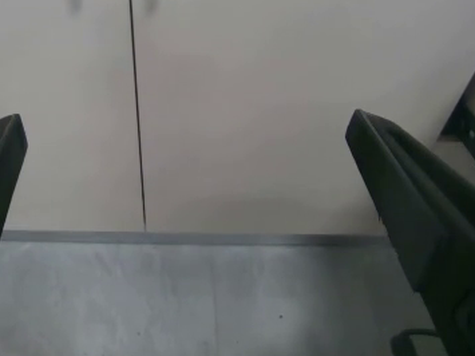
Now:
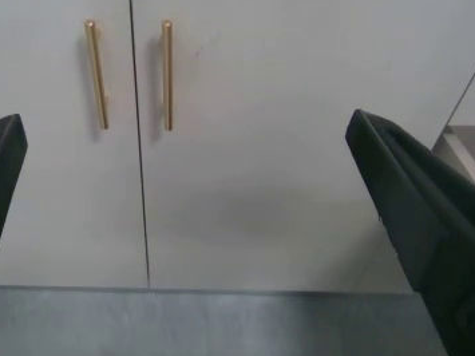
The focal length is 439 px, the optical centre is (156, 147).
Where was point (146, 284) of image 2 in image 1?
[142, 228]
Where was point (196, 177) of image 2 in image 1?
[201, 67]
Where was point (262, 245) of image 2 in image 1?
[280, 169]
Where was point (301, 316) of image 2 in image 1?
[321, 266]
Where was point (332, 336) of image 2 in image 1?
[357, 289]
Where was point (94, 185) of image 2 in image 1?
[76, 80]
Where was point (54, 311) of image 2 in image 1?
[37, 263]
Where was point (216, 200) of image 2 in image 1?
[225, 102]
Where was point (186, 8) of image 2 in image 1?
out of view
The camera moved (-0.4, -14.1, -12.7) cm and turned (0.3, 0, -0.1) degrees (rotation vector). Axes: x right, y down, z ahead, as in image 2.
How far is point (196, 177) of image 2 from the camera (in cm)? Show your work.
Match in image 1: (201, 67)
Lens distortion: small
Corrected for the turn = (201, 67) rotated by (-0.3, 0, 0.1) degrees = (201, 69)
Shift in y = 69 - 177 = -108 px
Pixels from centre = 69 - 147 = -78 px
Depth = (focal length · move down - pixels from centre · move ahead) / shift = (439 · (-14.1) - (-78) · (-12.7)) / (-108) = (-6189.9 - 990.6) / (-108) = -7180.5 / (-108) = 66.5 cm
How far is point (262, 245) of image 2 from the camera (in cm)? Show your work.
Match in image 1: (280, 169)
Lens distortion: small
Corrected for the turn = (280, 169) rotated by (-0.3, 0, 0.1) degrees = (280, 172)
Shift in y = 172 - 245 = -73 px
Pixels from centre = 172 - 147 = 25 px
Depth = (focal length · move down - pixels from centre · move ahead) / shift = (439 · (-14.1) - 25 · (-12.7)) / (-73) = (-6189.9 - (-317.5)) / (-73) = -5872.4 / (-73) = 80.4 cm
